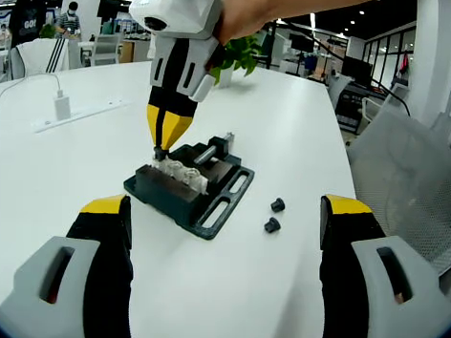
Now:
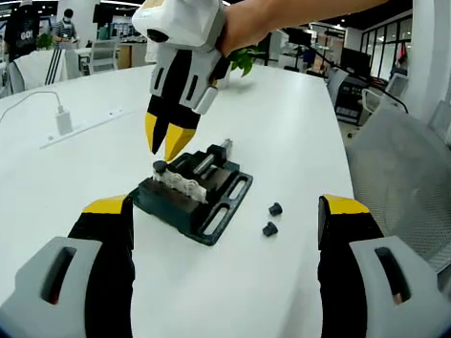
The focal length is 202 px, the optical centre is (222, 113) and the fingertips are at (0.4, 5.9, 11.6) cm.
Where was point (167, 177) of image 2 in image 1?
[167, 164]
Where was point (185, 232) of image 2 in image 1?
[183, 224]
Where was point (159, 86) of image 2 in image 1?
[159, 77]
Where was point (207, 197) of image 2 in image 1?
[208, 188]
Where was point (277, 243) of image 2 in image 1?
[279, 239]
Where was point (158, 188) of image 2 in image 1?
[156, 176]
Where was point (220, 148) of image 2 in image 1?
[222, 140]
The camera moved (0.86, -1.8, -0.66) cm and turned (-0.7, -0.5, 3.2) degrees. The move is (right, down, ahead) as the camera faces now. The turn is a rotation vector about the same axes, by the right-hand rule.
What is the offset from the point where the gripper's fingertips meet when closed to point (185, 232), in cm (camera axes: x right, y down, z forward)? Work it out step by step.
In image 1: (183, 224)
Lens distortion: too large to triangulate
Estimated depth ≈ 20.8 cm
Right of the camera ≈ -4.3 cm
Down from the camera ≈ 14.2 cm
Offset = (right, down, depth) − fingertips = (-4.3, 14.2, 20.8) − (0.4, 5.9, 11.6) = (-4.7, 8.3, 9.2) cm
Between the fingers? no
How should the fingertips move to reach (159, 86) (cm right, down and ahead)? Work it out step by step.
In image 1: (159, 77)
Lens distortion: too large to triangulate
Estimated depth ≈ 22.6 cm
Right of the camera ≈ -7.3 cm
Down from the camera ≈ -3.1 cm
Offset = (right, down, depth) − fingertips = (-7.3, -3.1, 22.6) − (0.4, 5.9, 11.6) = (-7.7, -9.0, 11.0) cm
Between the fingers? no
